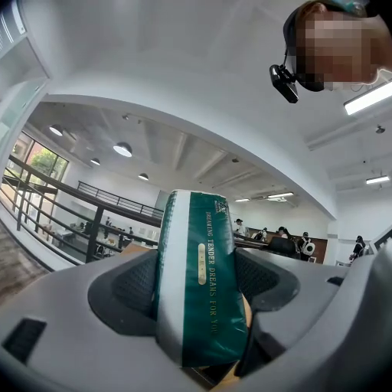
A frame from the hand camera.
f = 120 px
**How far into the scene is the spot at x=133, y=103, counting from the camera?
(A) 1.09 metres (B) 0.51 metres**
(A)

**What's the depth of the spot at x=276, y=196 in this frame?
(A) 4.07 metres (B) 2.24 metres**
(A)

**Which of the spot at x=166, y=138 or the spot at x=210, y=110 is the shorter distance from the camera?
(A) the spot at x=166, y=138 (B) the spot at x=210, y=110**
(B)

**Estimate the distance between the camera and the spot at x=161, y=178.
(A) 15.29 metres (B) 3.18 metres (C) 6.97 metres**
(C)

**what depth is the spot at x=177, y=144 at
(A) 2.73 metres (B) 1.74 metres (C) 4.30 metres**
(C)

**Estimate how far from the lens the spot at x=150, y=206 is.
(A) 21.64 metres (B) 12.19 metres (C) 3.87 metres (D) 6.86 metres**
(D)

**In the actual world, the spot at x=133, y=103 is how far from the spot at x=276, y=196?
(A) 9.46 metres (B) 5.13 metres (C) 1.51 metres (D) 2.78 metres**
(B)

